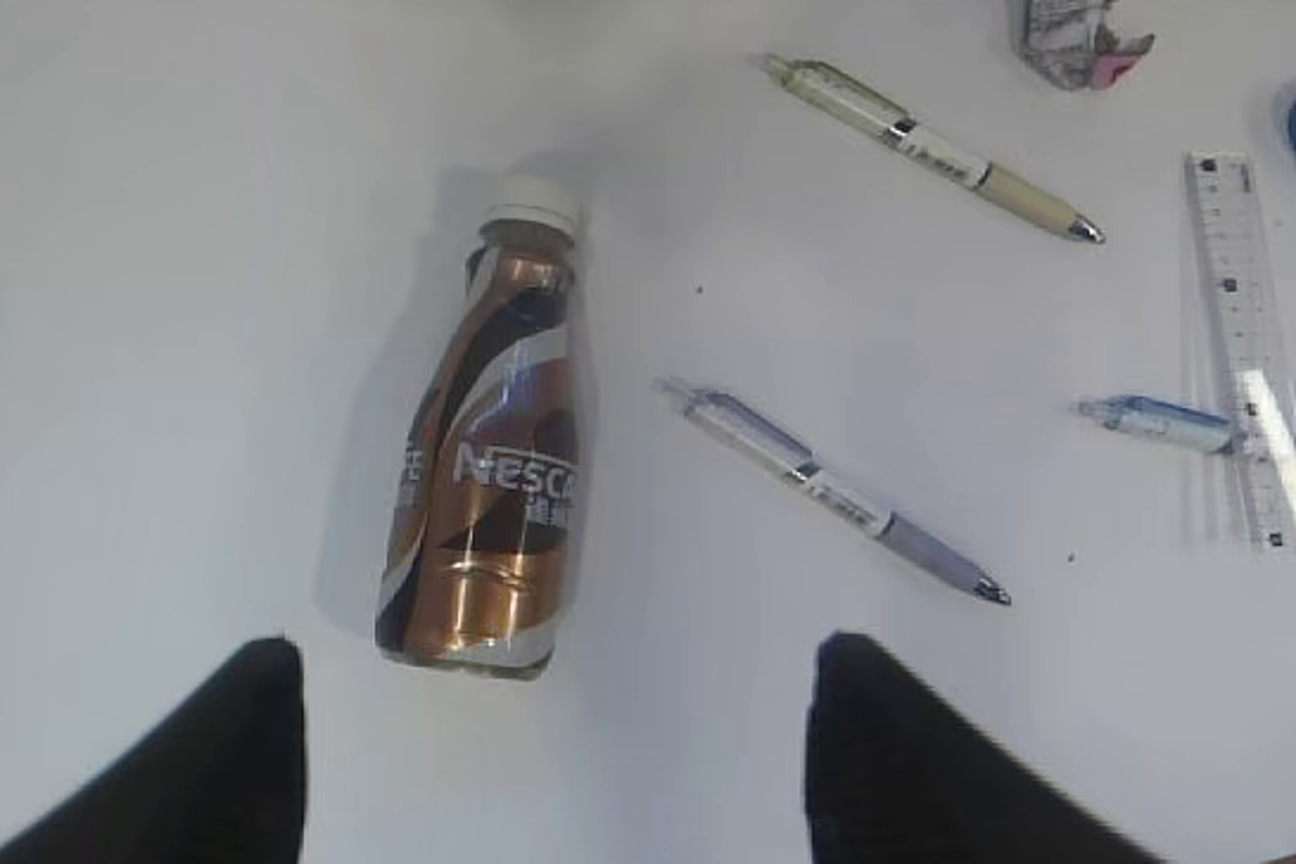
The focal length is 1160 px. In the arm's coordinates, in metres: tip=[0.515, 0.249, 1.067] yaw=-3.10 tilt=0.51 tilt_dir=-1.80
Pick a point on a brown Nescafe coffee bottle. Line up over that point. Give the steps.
Brown Nescafe coffee bottle: pixel (471, 594)
Spot straight below the gripper: (435, 606)
Gap right in the picture: about 0.010 m
Gap up in the picture: about 0.005 m
Picture right, in the arm's axes = (cos(yaw), sin(yaw)) = (cos(-3.10), sin(-3.10)) = (-0.999, -0.042)
Picture up, in the arm's axes = (-sin(yaw), cos(yaw)) = (0.042, -0.999)
Move = gap right * picture right + gap up * picture up = 0.010 * (-0.999, -0.042) + 0.005 * (0.042, -0.999) = (-0.010, -0.005) m
New position = tip + move = (0.515, 0.249) + (-0.010, -0.005) = (0.505, 0.244) m
Distance to move = sqrt((-0.010)^2 + (-0.005)^2) = 0.011 m
Already lined up (within 0.02 m)? 0.011 < 0.02, so yes
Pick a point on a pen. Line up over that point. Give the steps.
Pen: pixel (817, 84)
Spot straight below the gripper: (435, 606)
Gap right in the picture: about 0.142 m
Gap up in the picture: about 0.192 m
Picture right, in the arm's axes = (cos(yaw), sin(yaw)) = (cos(-3.10), sin(-3.10)) = (-0.999, -0.042)
Picture up, in the arm's axes = (-sin(yaw), cos(yaw)) = (0.042, -0.999)
Move = gap right * picture right + gap up * picture up = 0.142 * (-0.999, -0.042) + 0.192 * (0.042, -0.999) = (-0.134, -0.198) m
New position = tip + move = (0.515, 0.249) + (-0.134, -0.198) = (0.381, 0.051) m
Distance to move = sqrt((-0.134)^2 + (-0.198)^2) = 0.239 m
Already lined up (within 0.02 m)? 0.239 >= 0.02, so no
